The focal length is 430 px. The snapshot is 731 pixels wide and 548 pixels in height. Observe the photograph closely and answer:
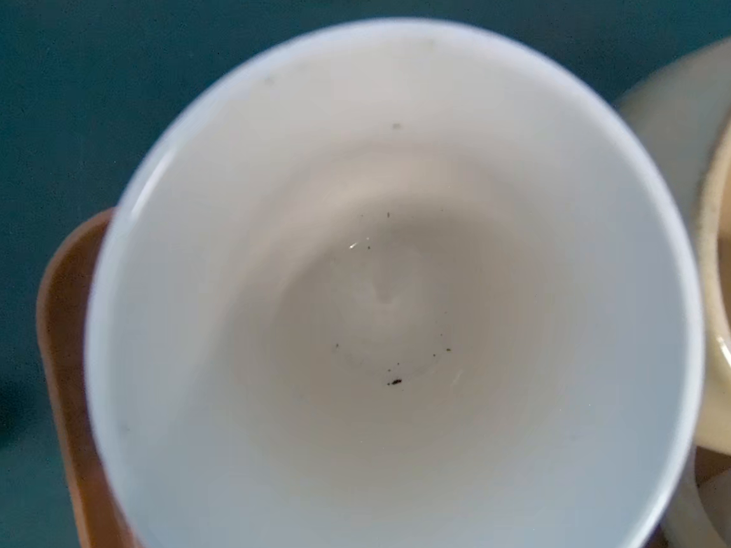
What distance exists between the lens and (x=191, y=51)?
163mm

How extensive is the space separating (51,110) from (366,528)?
16.7 cm

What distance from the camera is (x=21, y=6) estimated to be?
0.541ft

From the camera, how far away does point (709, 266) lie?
0.065 metres

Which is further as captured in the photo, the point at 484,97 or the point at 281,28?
the point at 281,28

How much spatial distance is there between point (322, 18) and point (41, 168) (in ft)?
0.352

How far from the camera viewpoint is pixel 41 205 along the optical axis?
165 mm

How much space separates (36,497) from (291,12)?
182 millimetres

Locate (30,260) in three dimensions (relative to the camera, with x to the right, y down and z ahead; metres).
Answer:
(-0.112, -0.004, 0.165)

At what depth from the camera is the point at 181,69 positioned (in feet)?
0.534

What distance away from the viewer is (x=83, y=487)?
155mm

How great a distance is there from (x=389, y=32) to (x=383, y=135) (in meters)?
0.019

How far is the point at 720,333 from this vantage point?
2.50 inches

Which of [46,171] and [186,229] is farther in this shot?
[46,171]

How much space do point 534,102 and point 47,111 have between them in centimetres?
16.9

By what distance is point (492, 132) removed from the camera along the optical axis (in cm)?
6.7

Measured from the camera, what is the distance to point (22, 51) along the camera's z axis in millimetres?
165

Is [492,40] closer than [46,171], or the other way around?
[492,40]

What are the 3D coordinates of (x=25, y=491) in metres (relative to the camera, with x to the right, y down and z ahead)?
(-0.116, 0.071, 0.164)

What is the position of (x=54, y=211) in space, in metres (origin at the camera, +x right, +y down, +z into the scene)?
(-0.104, -0.019, 0.165)

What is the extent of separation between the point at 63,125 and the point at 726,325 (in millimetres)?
198
